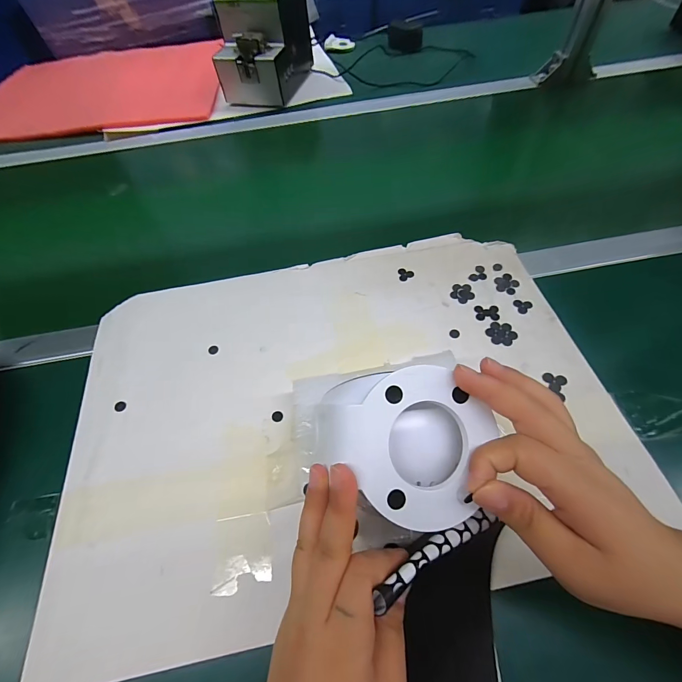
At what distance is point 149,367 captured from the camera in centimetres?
36.0

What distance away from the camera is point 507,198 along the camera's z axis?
37.10 inches

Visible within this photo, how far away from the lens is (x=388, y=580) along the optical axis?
0.166 meters

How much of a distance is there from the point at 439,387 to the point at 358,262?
25.8 centimetres

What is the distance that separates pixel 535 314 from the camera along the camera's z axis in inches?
14.42

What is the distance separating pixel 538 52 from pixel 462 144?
11.79 inches

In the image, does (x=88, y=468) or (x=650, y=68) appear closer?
(x=88, y=468)

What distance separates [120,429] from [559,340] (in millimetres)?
439

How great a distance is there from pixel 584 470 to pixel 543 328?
0.226 meters

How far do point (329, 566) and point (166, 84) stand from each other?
3.441 feet

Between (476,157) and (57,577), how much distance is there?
4.443 feet

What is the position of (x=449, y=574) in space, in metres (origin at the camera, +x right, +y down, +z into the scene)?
(0.079, 0.171, 0.251)

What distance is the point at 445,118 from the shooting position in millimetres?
1079

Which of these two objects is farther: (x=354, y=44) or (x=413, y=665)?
(x=354, y=44)

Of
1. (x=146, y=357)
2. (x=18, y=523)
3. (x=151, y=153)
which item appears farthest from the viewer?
(x=151, y=153)

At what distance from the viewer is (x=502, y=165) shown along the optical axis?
93.8 centimetres

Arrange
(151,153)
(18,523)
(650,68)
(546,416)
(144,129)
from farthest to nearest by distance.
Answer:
(151,153) → (650,68) → (144,129) → (18,523) → (546,416)

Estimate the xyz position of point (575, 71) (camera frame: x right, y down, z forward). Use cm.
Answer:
(43.9, -50.5, 64.2)

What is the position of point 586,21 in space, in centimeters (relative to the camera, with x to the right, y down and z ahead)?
(41.3, -53.8, 57.8)

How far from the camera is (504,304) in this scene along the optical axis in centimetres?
37.7

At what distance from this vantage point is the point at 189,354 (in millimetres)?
367

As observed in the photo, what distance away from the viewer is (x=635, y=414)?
306mm

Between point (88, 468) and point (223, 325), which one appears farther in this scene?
point (223, 325)
